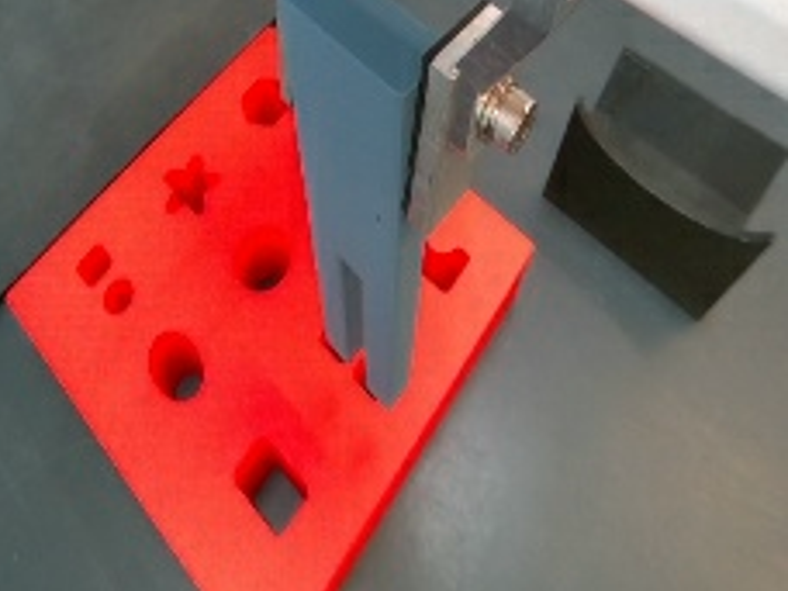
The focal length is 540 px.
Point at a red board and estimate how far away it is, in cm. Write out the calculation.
Location: (195, 271)
Opposite edges: (89, 211), (407, 467)
Size in pixels = √((407 - 89)² + (467 - 211)²) = 408 px
Actual size ≈ 23.0 cm
Depth = focal length · actual size / size in pixels = 540 · 23.0 / 408 = 30.4 cm
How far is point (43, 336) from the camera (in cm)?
31.5
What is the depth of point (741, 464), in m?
0.316
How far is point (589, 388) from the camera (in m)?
0.338
